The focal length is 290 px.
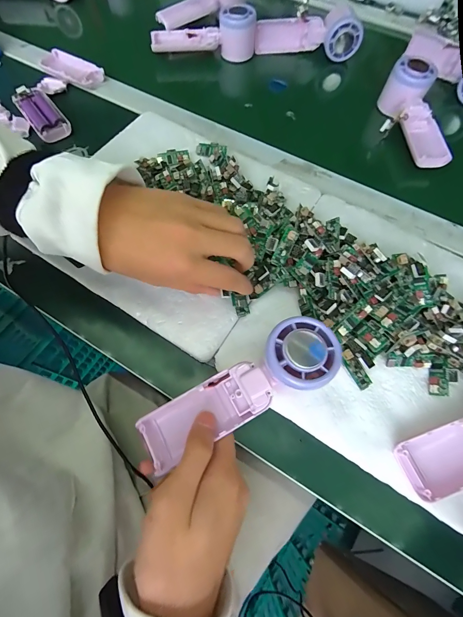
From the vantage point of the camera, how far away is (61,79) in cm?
43.2

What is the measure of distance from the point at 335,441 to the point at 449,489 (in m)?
0.08

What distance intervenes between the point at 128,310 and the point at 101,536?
20.7 cm

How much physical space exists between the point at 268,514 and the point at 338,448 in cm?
14.3

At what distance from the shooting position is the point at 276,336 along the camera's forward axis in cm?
22.8

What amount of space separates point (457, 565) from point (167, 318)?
31.3cm

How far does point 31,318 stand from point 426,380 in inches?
28.55

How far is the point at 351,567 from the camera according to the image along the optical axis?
0.41 m

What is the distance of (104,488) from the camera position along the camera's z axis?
0.29 m

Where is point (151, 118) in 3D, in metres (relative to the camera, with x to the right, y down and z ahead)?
(-0.110, -0.259, 0.395)

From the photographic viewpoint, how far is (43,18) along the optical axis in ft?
1.88

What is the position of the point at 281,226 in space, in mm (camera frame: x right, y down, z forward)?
(51, -84, 303)

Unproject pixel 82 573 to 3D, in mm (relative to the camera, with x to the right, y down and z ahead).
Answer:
(-126, 223, 247)

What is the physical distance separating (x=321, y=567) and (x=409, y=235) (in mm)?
506

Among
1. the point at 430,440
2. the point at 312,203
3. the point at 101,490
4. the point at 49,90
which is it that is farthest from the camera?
the point at 49,90

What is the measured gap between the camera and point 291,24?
0.46m

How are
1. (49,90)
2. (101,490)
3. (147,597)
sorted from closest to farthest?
(147,597), (101,490), (49,90)

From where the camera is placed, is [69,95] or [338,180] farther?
[69,95]

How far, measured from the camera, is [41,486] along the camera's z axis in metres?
0.24

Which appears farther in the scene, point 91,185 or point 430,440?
point 430,440

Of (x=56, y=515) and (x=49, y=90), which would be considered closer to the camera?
(x=56, y=515)

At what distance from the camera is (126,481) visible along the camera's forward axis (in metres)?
0.30

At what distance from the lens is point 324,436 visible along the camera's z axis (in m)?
0.26
